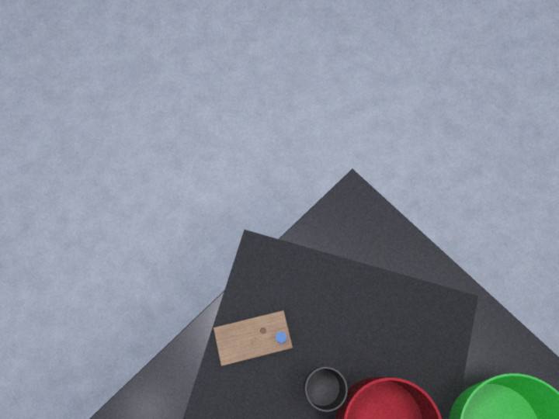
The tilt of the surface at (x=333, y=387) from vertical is 90°.
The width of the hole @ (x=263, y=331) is 1 cm.
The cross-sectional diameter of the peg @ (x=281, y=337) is 2 cm.
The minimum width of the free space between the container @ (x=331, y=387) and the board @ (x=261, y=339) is 5 cm.
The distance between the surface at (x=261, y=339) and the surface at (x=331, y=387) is 15 cm.
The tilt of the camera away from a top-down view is 17°.
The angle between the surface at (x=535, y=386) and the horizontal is 82°.
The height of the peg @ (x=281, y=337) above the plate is 2 cm.
